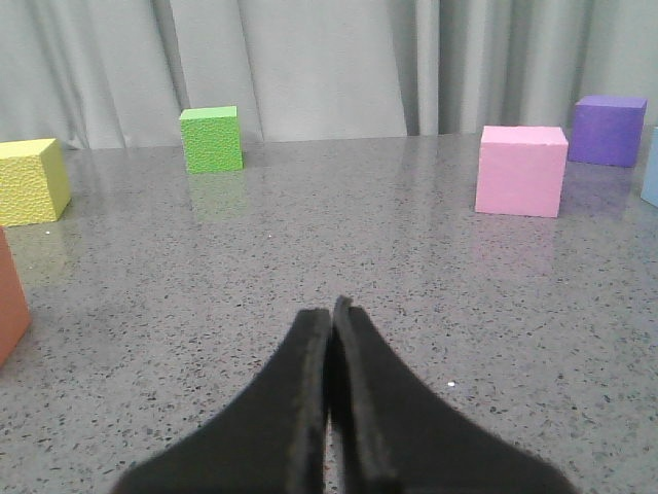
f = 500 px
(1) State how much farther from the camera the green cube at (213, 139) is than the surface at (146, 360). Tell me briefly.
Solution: Around 29.0 centimetres, I think.
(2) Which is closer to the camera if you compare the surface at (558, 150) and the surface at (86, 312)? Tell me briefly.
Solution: The surface at (86, 312).
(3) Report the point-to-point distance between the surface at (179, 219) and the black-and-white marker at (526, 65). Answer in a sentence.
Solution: I can't find the black-and-white marker in this picture.
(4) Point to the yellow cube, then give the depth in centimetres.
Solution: (31, 182), 42.4 centimetres
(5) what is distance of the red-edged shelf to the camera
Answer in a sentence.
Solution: I can't answer that: there isn't a red-edged shelf in the photo.
